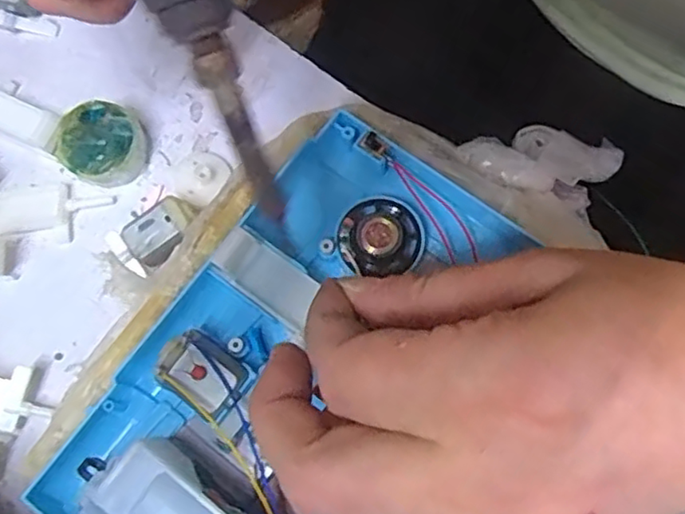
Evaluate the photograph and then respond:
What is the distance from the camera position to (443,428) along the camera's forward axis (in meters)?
0.14

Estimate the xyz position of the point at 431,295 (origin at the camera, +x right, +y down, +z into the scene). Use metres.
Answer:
(0.024, 0.010, 0.171)

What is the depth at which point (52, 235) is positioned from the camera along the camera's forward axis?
0.860ft

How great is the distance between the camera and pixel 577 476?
133 mm

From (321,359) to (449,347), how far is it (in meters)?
0.04

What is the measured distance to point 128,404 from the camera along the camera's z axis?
20.8 centimetres

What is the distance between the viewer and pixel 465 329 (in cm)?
14.0

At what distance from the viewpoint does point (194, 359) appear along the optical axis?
19.9cm

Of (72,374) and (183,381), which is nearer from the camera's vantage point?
(183,381)

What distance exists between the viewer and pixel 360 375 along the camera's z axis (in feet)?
0.48

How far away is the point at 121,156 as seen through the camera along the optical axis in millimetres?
254

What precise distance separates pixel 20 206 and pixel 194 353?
0.12 meters

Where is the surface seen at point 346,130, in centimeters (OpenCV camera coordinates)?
(0.1, -4.5, 22.3)

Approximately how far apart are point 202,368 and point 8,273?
4.49 inches

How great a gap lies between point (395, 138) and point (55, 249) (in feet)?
0.48

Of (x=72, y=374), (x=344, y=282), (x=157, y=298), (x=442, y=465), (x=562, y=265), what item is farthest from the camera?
(x=72, y=374)

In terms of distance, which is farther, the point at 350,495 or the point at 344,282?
the point at 344,282

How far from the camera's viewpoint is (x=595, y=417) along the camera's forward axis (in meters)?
0.13

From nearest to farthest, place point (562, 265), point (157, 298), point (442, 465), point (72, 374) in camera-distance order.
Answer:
1. point (442, 465)
2. point (562, 265)
3. point (157, 298)
4. point (72, 374)

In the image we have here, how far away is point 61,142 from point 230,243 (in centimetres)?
9.6

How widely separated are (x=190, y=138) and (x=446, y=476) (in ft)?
0.61

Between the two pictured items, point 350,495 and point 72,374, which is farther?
point 72,374

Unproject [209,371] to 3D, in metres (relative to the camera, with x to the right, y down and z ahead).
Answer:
(-0.041, 0.036, 0.198)
